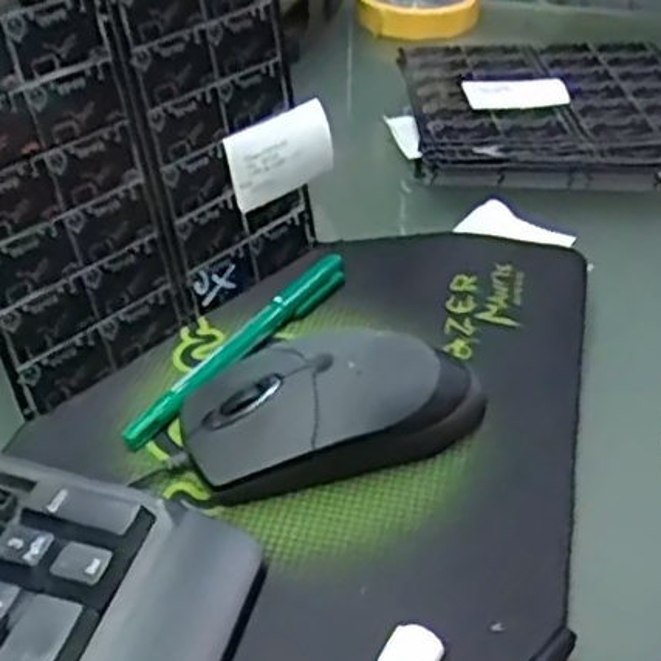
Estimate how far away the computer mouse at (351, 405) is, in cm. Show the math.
Endpoints: (184, 448), (475, 375)
Physical size ≈ 10.9 cm
Size in the image = √((475 - 184)² + (448 - 375)²) = 300 px
Focal length ≈ 920 px
Distance = focal length · physical size / size in the image = 920 · 10.9 / 300 = 33.4 cm
